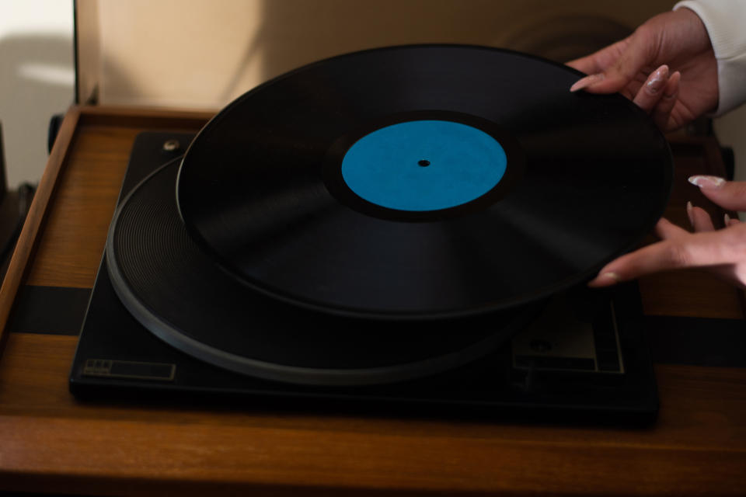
Question: Find the depth of the black electronic device. Reply in plain English.
Answer: The camera sees the black electronic device at a depth of 712 mm.

Question: What is the distance between the camera and the spot at (537, 375)? Reply in plain English.
Answer: The spot at (537, 375) sits 718 mm from the camera.

Question: Is the blue record label more than 400 mm from where the picture was taken? (yes/no)
Answer: yes

Question: What's the depth of the vinyl record near (421, 181) in this frame? Reply in plain English.
Answer: The vinyl record near (421, 181) appears at a camera distance of 759 mm.

Question: How far do you reckon the black electronic device near (388, 245) is from the blue record label near (423, 165)? Reply in plain English.
Answer: In the real scene, the black electronic device near (388, 245) and the blue record label near (423, 165) are separated by 82 mm, point to point.

Question: Distance from the spot at (579, 111) to the vinyl record near (421, 181)? Reply in plain English.
Answer: The direct distance between the vinyl record near (421, 181) and the spot at (579, 111) works out to 121 mm.

